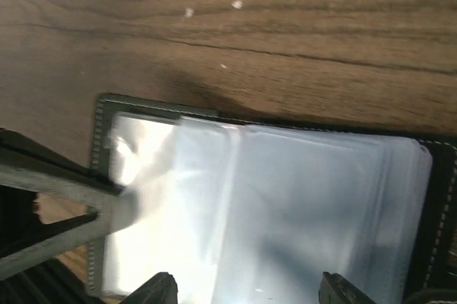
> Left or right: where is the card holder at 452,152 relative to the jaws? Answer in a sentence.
With respect to the fingers, the card holder at 452,152 is located on the right.
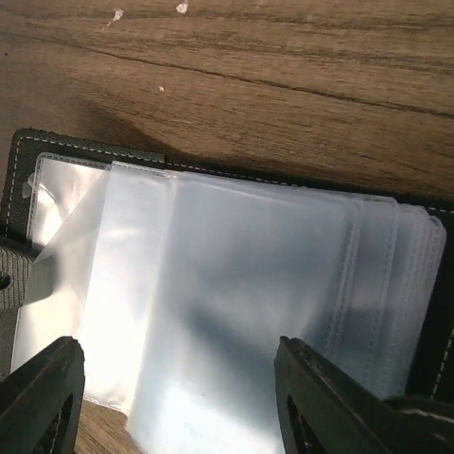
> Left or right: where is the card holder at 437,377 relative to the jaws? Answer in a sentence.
With respect to the fingers, the card holder at 437,377 is located on the right.
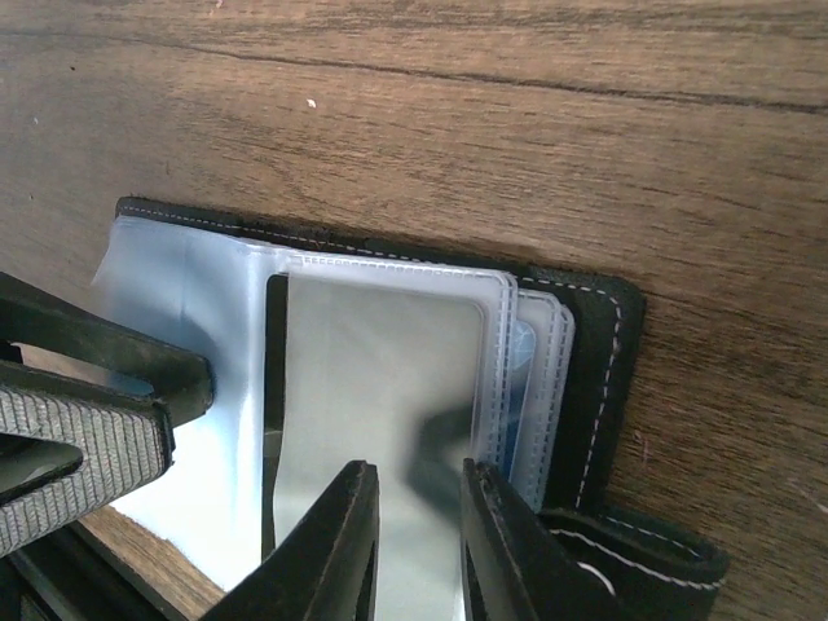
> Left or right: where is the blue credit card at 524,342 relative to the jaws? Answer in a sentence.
With respect to the fingers, the blue credit card at 524,342 is located on the right.
